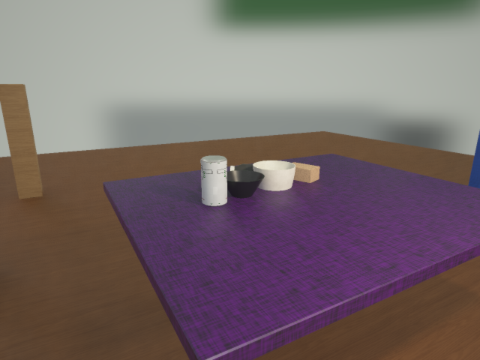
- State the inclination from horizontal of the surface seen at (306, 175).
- around 89°
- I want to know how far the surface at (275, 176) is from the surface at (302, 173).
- around 14.5 cm
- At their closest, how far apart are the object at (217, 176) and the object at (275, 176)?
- around 14.0 cm
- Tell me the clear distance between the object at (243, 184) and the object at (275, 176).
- around 0.9 cm
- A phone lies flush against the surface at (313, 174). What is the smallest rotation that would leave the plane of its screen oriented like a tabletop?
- around 90°
